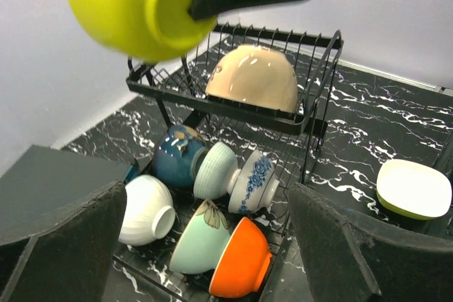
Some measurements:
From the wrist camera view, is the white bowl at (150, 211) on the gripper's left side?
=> yes
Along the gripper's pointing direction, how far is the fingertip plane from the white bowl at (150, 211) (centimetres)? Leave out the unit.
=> 11.8
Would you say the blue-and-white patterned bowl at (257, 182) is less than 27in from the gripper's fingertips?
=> yes
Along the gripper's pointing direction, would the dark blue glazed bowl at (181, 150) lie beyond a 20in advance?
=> no
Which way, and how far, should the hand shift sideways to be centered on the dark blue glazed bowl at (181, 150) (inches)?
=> 1.9 to the left
